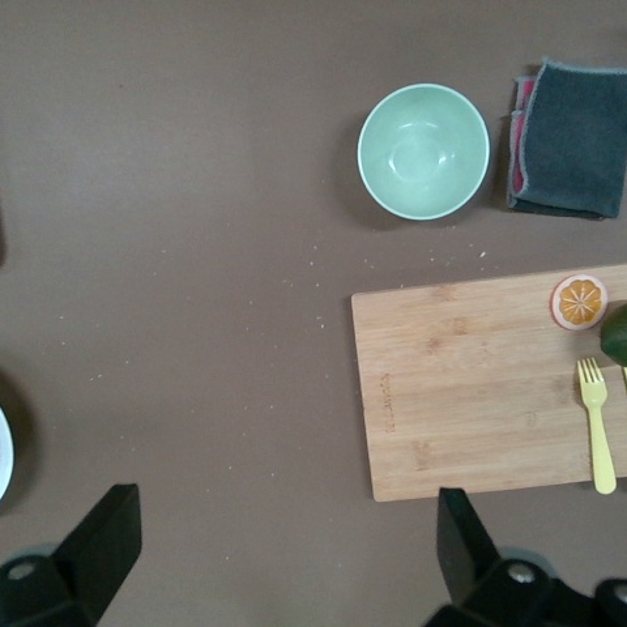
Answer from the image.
The separation between the fingertips and the wooden cutting board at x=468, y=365 measures 40.6 cm.
The sideways correction needed to align the end effector with the blue bowl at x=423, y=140 is 10.9 cm to the right.
Along the tool axis, the blue bowl sits beyond the tool tip by 35.4 cm.
